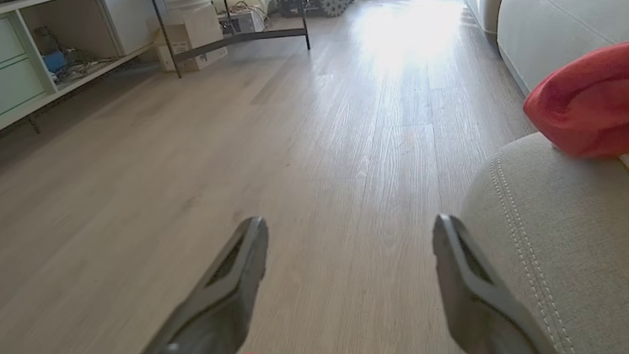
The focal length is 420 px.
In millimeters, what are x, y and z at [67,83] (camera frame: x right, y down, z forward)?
(-1078, -408, 1892)

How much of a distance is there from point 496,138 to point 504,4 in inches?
23.94

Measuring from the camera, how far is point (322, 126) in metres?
1.435

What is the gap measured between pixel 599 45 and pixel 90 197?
1.350 meters

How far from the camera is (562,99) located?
1.013ft

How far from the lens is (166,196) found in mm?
1221

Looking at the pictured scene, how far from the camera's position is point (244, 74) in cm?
218.4

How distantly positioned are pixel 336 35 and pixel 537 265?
2.499m

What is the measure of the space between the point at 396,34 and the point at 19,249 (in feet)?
6.636

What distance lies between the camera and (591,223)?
300mm

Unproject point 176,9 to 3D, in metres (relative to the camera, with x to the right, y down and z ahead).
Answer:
(-0.736, -0.897, 2.271)

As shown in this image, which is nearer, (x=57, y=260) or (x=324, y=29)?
(x=57, y=260)

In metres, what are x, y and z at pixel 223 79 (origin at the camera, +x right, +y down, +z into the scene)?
(-0.459, -0.495, 2.161)

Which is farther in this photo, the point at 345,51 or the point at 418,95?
the point at 345,51

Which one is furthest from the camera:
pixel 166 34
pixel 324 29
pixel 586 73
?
pixel 324 29

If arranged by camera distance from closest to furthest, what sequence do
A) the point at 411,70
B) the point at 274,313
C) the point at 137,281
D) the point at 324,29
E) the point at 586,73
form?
the point at 586,73 < the point at 274,313 < the point at 137,281 < the point at 411,70 < the point at 324,29

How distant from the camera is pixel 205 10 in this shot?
2.400 m

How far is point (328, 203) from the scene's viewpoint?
1031mm

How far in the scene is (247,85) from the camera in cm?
200.9

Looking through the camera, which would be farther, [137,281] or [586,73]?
[137,281]

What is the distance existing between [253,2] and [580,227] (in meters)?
3.142

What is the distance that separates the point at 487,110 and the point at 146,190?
1078mm

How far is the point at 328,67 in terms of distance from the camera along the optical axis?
2031mm
